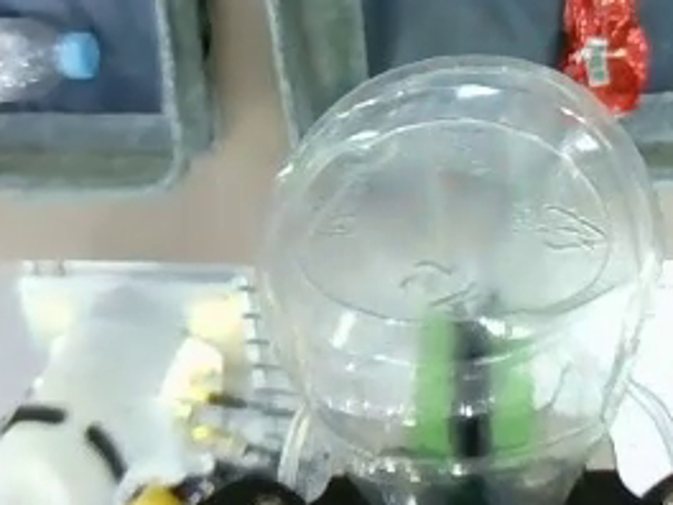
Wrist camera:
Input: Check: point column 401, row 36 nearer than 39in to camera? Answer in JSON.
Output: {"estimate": true}
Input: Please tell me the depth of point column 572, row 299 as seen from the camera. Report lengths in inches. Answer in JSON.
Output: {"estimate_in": 4}
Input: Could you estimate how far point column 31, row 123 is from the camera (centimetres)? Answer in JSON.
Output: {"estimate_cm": 67}
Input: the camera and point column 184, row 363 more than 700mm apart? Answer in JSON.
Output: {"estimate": true}
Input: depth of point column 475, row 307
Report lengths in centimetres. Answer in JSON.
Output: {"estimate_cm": 11}
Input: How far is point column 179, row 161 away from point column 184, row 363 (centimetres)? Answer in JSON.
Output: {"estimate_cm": 36}
